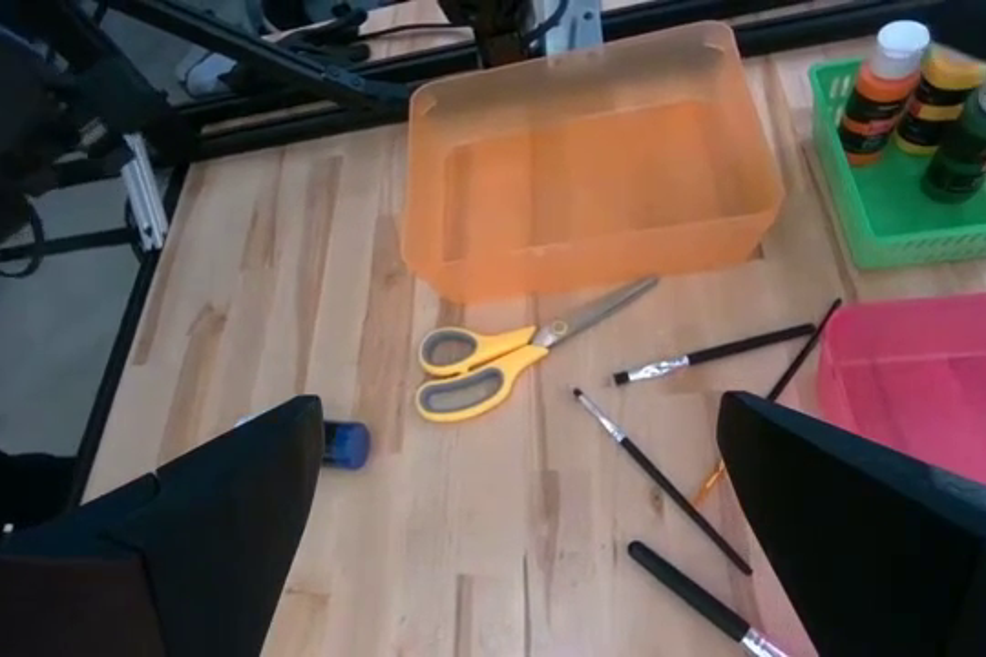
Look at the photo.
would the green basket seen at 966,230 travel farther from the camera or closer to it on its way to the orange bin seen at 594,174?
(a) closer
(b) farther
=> b
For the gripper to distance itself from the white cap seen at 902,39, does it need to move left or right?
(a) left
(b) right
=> a
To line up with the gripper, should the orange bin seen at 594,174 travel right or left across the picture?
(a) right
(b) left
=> b
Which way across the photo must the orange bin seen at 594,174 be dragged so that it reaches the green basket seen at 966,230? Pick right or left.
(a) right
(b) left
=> a
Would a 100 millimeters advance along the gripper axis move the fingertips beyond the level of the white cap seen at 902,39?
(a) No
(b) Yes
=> a
